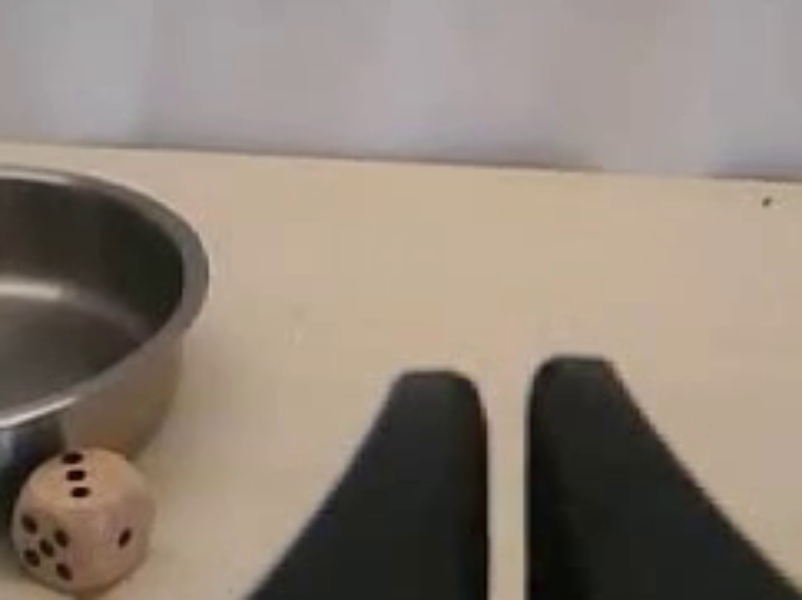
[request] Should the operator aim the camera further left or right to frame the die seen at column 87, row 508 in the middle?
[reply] left
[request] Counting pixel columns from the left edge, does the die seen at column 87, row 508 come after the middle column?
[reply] no
